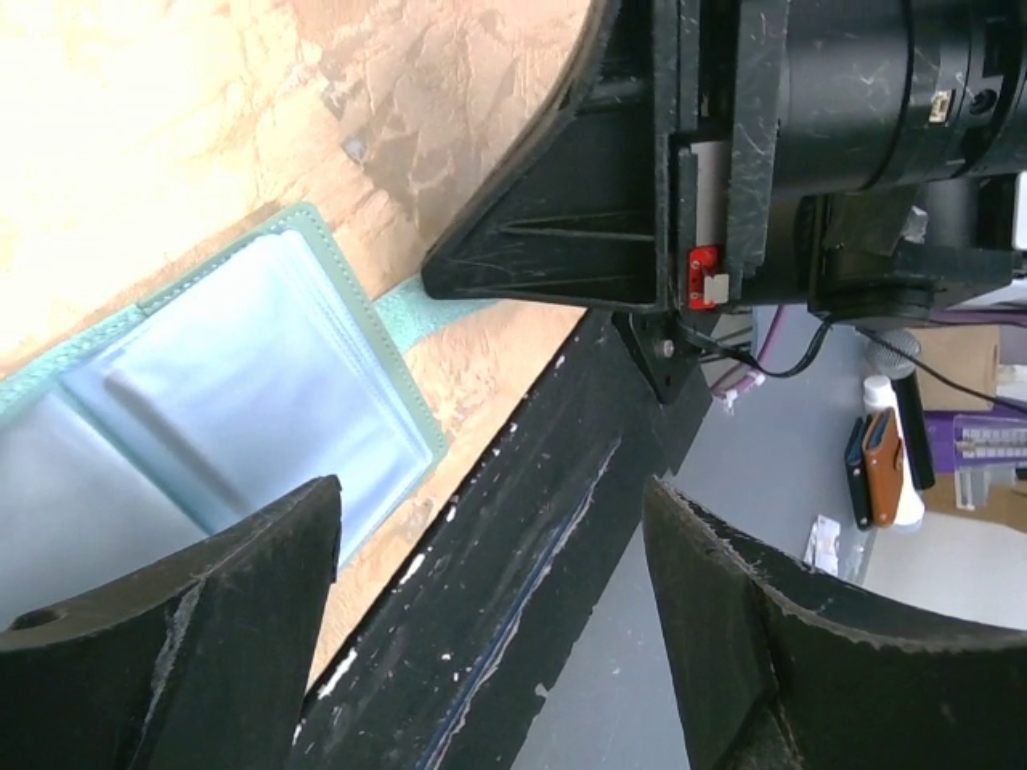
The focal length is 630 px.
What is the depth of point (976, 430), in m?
0.76
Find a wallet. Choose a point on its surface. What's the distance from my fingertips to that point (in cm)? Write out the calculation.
Where the fingertips would meet: at (489, 493), depth ≈ 14.8 cm
Wallet: at (883, 445), depth ≈ 63.8 cm
Forward = object depth - fingertip depth = 63.8 - 14.8 = 49.0 cm
Right of the fingertips ≈ 37.8 cm
Down from the fingertips ≈ 3.2 cm
Distance = √(forward² + right² + down²) = √(49.0² + 37.8² + 3.2²) = 62.0 cm
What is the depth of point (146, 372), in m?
0.15
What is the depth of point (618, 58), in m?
0.15
